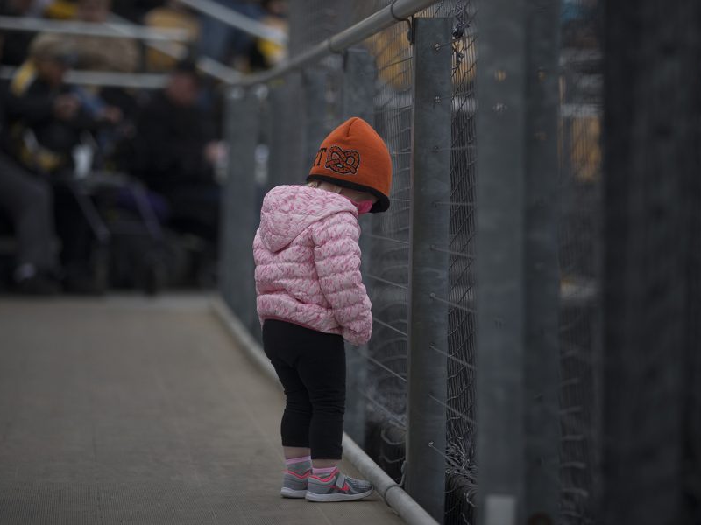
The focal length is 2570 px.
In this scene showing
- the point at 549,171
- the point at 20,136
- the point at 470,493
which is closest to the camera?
the point at 549,171

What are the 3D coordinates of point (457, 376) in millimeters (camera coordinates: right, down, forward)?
(330, 351, 7878)

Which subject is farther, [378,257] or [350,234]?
[378,257]

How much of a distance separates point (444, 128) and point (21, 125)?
512 inches

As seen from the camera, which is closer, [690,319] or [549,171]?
[690,319]

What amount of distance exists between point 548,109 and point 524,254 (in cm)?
33

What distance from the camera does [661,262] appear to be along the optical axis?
436 cm

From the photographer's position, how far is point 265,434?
10.3m

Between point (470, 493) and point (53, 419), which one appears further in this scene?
point (53, 419)

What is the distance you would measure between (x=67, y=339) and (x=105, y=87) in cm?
866

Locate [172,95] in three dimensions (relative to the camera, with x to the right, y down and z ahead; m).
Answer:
(-1.53, -1.43, 21.97)

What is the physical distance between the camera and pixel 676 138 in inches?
170

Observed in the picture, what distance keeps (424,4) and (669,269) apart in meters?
2.91

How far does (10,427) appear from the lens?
10.4 m

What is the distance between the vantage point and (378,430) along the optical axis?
995 cm

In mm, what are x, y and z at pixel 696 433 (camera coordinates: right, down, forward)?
(600, 297, 4447)

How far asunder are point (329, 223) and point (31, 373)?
5744 millimetres

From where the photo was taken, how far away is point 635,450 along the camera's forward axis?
14.6ft

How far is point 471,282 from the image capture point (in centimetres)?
755

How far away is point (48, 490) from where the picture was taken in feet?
27.1

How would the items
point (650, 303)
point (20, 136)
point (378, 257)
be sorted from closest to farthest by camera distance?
1. point (650, 303)
2. point (378, 257)
3. point (20, 136)

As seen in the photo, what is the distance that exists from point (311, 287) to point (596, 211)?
7.25 ft

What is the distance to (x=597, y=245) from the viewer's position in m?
5.65
